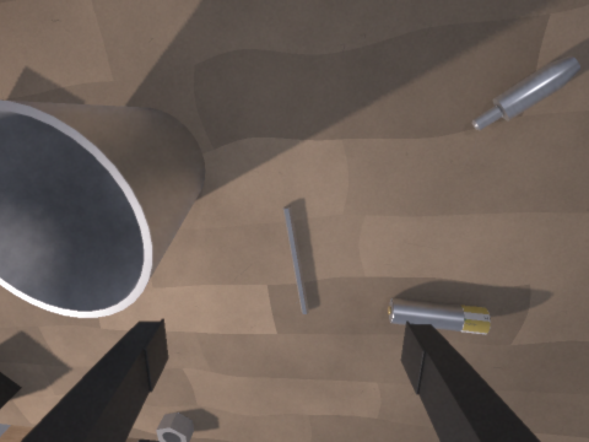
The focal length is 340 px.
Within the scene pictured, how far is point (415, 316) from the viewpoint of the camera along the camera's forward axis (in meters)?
0.183

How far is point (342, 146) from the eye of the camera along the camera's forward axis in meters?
0.162

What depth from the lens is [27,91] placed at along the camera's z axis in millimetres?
175

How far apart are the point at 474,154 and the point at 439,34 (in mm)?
53

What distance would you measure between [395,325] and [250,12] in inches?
7.21

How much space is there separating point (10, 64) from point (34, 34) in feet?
0.077

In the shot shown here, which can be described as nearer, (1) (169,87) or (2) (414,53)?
(2) (414,53)

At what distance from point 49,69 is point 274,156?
0.400 ft

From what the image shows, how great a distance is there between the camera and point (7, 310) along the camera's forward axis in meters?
0.259

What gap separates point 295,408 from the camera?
0.255m

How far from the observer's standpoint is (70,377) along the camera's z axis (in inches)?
11.24

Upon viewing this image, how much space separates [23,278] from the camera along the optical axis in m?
0.136

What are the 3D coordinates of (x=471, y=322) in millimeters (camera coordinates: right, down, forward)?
(94, 54, 179)

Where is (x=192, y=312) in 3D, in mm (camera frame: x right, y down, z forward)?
(-70, 62, 228)

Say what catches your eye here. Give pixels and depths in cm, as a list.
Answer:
- battery (439, 316): 18.1 cm
- nut (177, 426): 27.4 cm
- plug (529, 91): 13.1 cm
- cup (65, 197): 16.1 cm

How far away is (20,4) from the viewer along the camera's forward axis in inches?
6.16
